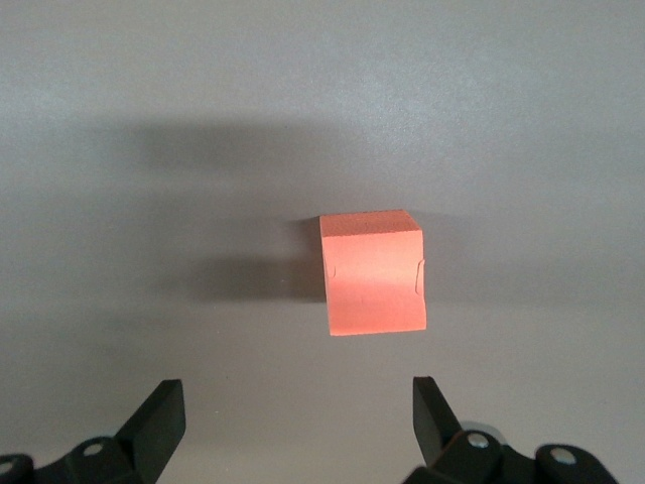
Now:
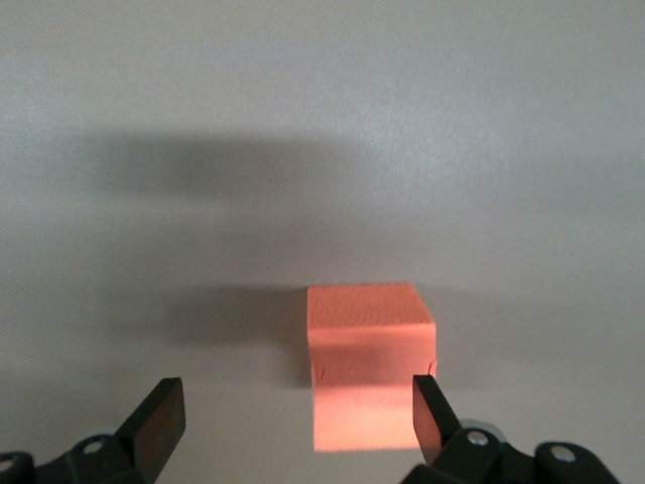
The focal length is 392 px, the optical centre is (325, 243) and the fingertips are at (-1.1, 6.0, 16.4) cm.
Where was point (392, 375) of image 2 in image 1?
[391, 273]
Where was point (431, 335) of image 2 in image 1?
[419, 239]
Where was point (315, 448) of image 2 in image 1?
[332, 334]
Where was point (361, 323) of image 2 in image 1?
[364, 232]
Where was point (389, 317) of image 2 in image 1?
[386, 228]
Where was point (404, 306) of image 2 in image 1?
[398, 222]
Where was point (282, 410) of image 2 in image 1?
[302, 321]
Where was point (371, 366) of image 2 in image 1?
[373, 266]
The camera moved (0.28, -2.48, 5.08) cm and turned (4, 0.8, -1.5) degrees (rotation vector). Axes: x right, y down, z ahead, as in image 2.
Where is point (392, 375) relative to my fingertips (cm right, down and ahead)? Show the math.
Match in image 1: (391, 273)
Lens distortion: small
With the camera's turn undone = (391, 273) rotated by (-4, -0.8, 1.5) degrees = (385, 302)
Disparity in y = 302 - 375 = -73 px
Pixels from centre = 302 - 243 = 59 px
Depth = (focal length × move down - pixels from centre × move ahead) / disparity = (392 × (-2.48) - 59 × 5.08) / (-73) = (-972.16 - 299.72) / (-73) = -1271.88 / (-73) = 17.4 cm
Right of the camera = (x - centre x) × depth / focal length = (392 - 325) × 17.4 / 392 = 3.0 cm
Down from the camera = (y - centre y) × depth / focal length = (375 - 243) × 17.4 / 392 = 5.9 cm
Offset = (right, down, depth) - fingertips = (3.0, 5.9, 17.4) - (-1.1, 6.0, 16.4) = (4.1, -0.1, 1.0) cm
If I closed now, would that point be between the fingertips? maybe
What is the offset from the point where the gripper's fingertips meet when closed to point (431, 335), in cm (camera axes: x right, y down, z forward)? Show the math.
Match in image 1: (419, 239)
Lens distortion: small
With the camera's turn undone = (419, 239) rotated by (-4, -0.8, 1.5) degrees = (413, 269)
Disparity in y = 269 - 335 = -66 px
Pixels from centre = 269 - 243 = 26 px
Depth = (focal length × move down - pixels from centre × move ahead) / disparity = (392 × (-2.48) - 26 × 5.08) / (-66) = (-972.16 - 132.08) / (-66) = -1104.24 / (-66) = 16.7 cm
Right of the camera = (x - centre x) × depth / focal length = (431 - 325) × 16.7 / 392 = 4.5 cm
Down from the camera = (y - centre y) × depth / focal length = (335 - 243) × 16.7 / 392 = 3.9 cm
Offset = (right, down, depth) - fingertips = (4.5, 3.9, 16.7) - (-1.1, 6.0, 16.4) = (5.6, -2.1, 0.3) cm
If I closed now, would that point be between the fingertips? no
